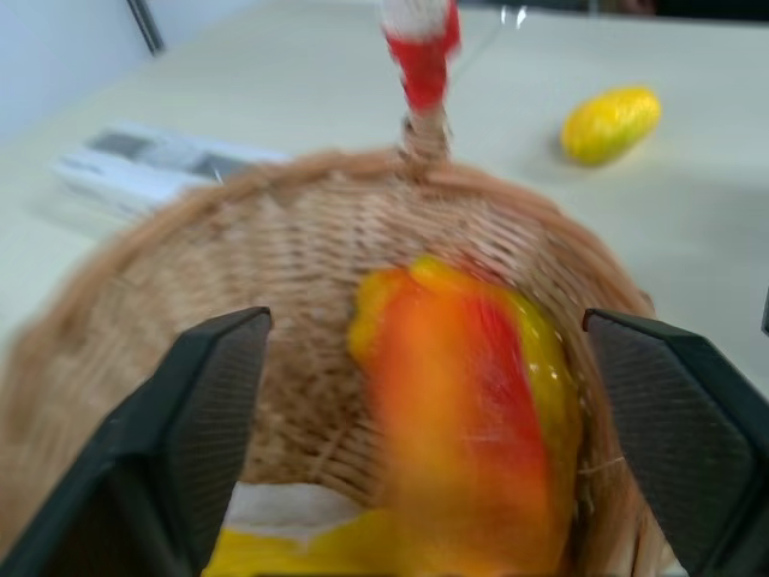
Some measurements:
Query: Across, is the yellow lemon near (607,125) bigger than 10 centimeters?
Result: no
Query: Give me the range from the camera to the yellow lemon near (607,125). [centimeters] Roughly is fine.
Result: 32 centimeters
